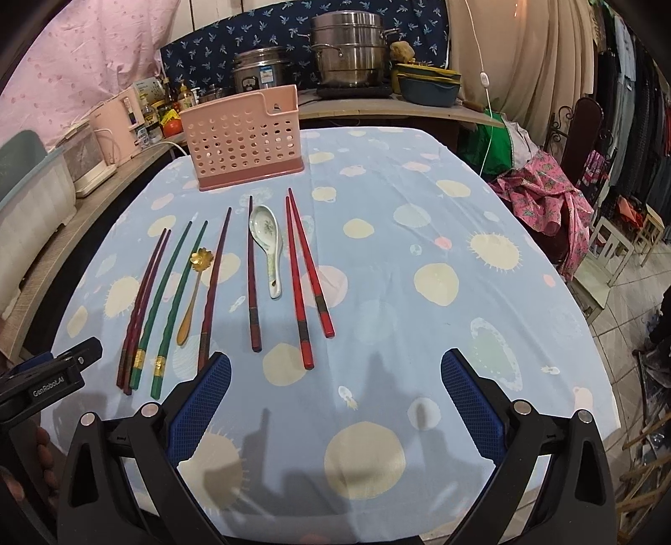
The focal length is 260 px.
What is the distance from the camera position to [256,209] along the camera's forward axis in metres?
0.28

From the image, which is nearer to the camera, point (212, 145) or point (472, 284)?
point (472, 284)

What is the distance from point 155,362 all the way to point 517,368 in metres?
0.32

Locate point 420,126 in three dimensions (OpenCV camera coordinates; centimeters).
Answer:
(28.6, -54.0, 75.3)

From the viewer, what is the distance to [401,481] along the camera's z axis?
4.96 inches

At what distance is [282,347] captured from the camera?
0.649 ft

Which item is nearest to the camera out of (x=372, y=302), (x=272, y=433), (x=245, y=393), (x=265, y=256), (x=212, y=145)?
(x=272, y=433)

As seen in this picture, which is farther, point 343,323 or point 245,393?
point 343,323

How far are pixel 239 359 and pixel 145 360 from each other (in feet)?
0.34

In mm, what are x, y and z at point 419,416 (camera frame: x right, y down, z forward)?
(56, 92, 155)

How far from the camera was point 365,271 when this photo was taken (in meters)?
0.24

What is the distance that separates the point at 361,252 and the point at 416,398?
0.500ft

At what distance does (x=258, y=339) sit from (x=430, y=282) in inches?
6.30

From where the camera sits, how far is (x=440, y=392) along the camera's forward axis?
0.17 metres

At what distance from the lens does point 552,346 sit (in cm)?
17.5

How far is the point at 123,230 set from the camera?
1.110 ft

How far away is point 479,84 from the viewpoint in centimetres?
81.5
